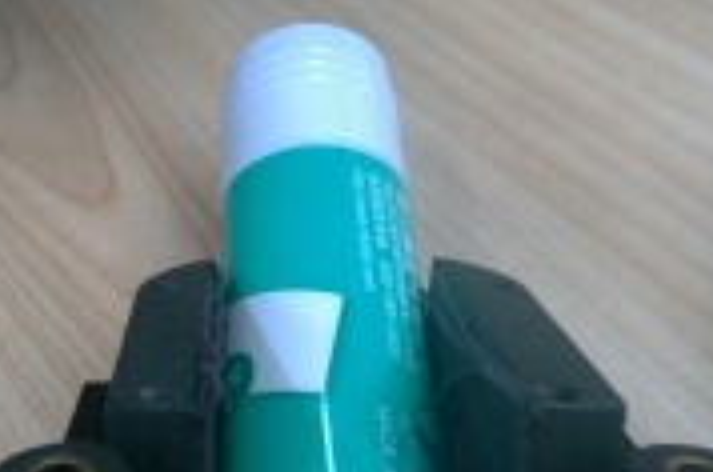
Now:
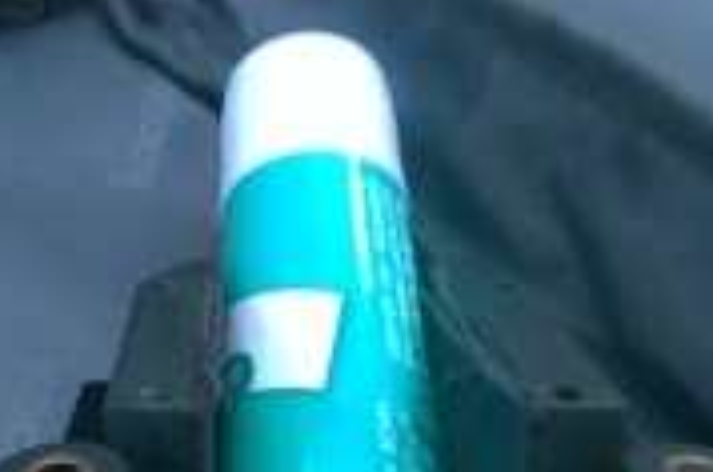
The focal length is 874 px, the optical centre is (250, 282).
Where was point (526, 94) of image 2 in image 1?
out of view
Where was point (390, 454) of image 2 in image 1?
moved
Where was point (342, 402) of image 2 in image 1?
moved
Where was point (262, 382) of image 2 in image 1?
moved
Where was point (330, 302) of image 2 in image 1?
moved
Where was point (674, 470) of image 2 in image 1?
on the gripper
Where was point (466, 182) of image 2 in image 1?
out of view
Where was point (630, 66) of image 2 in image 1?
out of view
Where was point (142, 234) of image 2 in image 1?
out of view
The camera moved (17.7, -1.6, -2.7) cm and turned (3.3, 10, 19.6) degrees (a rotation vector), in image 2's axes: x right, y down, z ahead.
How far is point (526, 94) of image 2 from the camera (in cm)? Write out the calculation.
Match in image 1: out of view, so can't triangulate
Depth: about 13.6 cm
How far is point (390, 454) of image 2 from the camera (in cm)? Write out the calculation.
Match in image 1: it moved, so can't triangulate
Depth: about 8.3 cm
